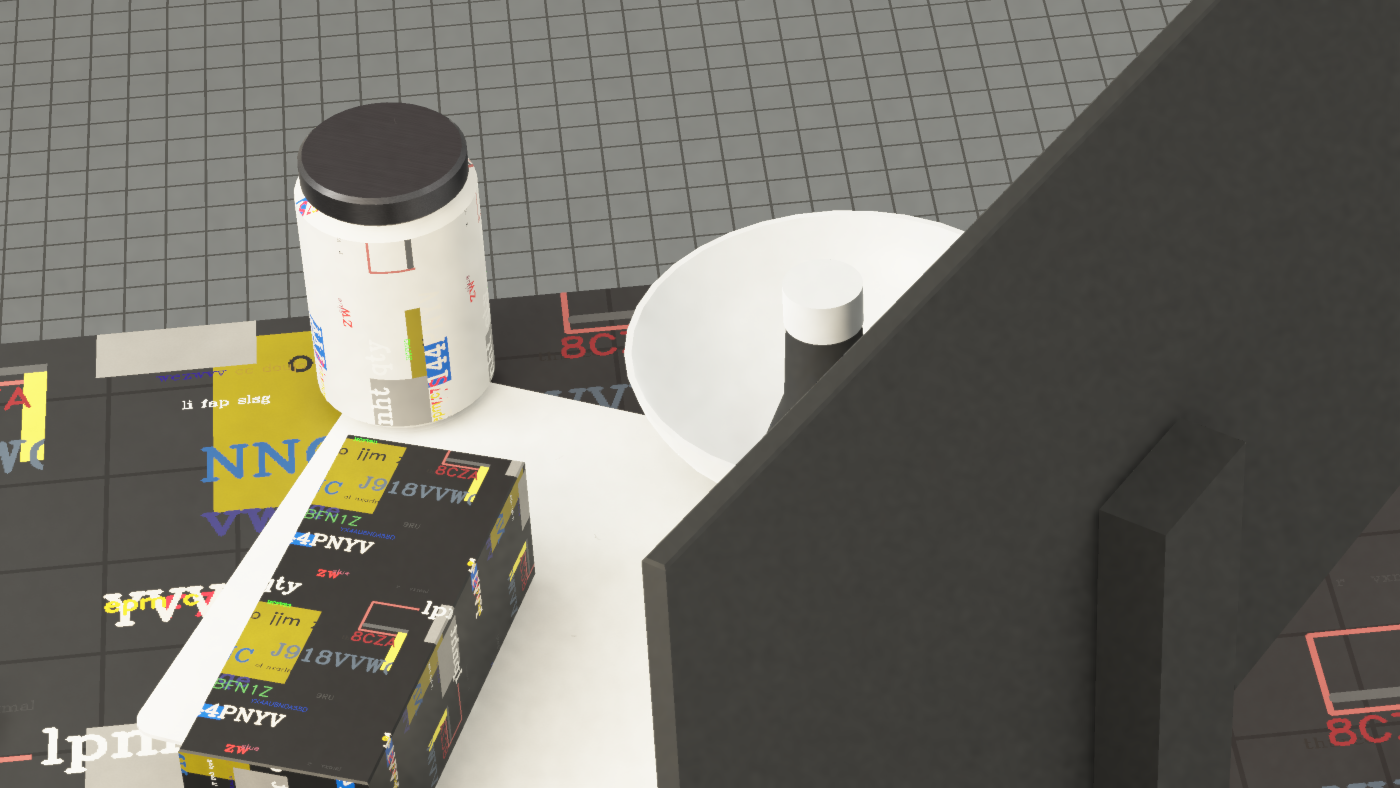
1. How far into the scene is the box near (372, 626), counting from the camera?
About 1.72 m.
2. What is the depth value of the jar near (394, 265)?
About 1.85 m.
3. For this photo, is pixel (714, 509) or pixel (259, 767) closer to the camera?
Pixel (714, 509).
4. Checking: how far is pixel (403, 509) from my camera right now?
About 1.77 m.
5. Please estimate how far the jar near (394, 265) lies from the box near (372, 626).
About 0.19 m.
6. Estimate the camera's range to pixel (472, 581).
About 1.74 m.
